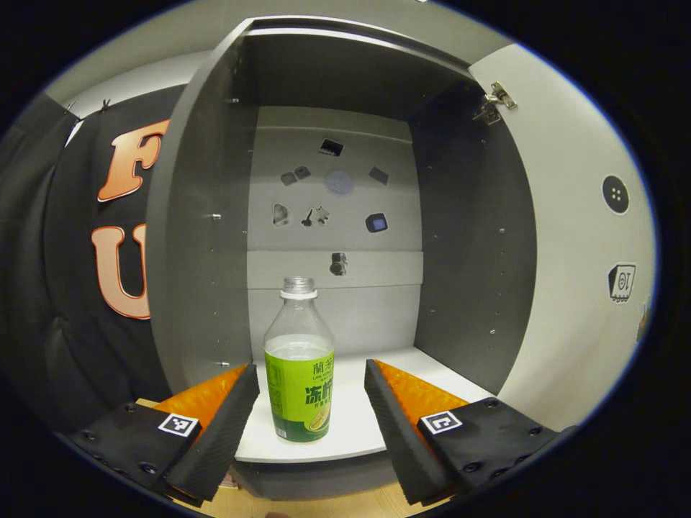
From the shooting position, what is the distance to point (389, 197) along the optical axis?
0.481 m

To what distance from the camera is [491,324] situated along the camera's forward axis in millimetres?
282

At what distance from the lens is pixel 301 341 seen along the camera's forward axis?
172 millimetres

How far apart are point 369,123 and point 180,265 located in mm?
549

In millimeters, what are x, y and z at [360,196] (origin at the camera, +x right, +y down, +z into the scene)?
(35, -147, 465)

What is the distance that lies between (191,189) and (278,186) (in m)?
0.308

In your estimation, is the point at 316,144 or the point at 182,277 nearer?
the point at 182,277

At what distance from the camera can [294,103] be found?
0.408 metres

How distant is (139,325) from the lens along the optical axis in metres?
0.462

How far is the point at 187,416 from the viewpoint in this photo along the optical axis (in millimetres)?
62

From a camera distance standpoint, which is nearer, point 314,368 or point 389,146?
point 314,368

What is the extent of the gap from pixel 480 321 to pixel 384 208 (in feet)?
1.035

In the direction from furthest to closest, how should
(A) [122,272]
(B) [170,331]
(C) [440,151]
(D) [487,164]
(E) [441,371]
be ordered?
(A) [122,272], (C) [440,151], (E) [441,371], (D) [487,164], (B) [170,331]

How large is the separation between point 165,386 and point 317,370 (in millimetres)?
765

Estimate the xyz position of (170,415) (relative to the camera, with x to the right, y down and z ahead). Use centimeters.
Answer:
(-7.0, 7.7, 5.3)

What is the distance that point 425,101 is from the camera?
1.229 feet

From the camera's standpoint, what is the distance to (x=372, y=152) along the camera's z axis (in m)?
0.474

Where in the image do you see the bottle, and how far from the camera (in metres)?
(299, 360), 0.164 metres

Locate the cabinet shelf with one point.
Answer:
[354, 439]
